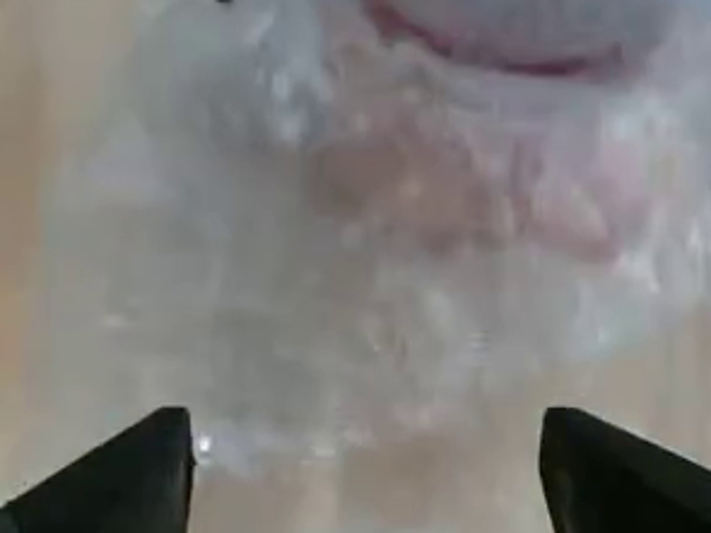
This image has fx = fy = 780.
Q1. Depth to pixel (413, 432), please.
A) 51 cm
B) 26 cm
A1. B

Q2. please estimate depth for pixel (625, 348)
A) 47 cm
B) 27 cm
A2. B

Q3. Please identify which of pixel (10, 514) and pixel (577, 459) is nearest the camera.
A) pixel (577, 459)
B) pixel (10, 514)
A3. B

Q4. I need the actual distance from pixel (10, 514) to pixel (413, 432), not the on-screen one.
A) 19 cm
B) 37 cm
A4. A

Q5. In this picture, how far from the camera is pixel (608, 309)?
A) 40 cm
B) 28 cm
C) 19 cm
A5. B

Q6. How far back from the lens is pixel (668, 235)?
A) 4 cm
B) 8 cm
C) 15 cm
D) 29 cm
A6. D

